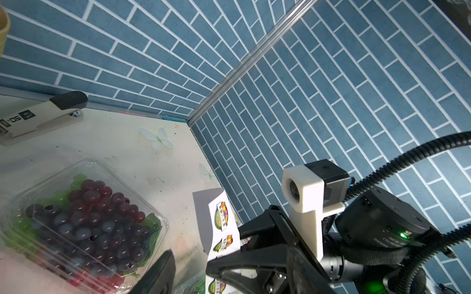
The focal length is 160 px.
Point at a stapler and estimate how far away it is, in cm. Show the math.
Pixel: (58, 112)
Edge pixels: (38, 104), (47, 132)
Size in the image = √((47 − 38)² + (132 − 104)²) = 29 px
Actual size ≈ 5.3 cm
Distance from the camera = focal length × actual size / size in the image = 160 × 5.3 / 29 = 29.2 cm
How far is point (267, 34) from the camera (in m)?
0.62
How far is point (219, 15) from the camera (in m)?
0.44
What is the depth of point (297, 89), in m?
0.62
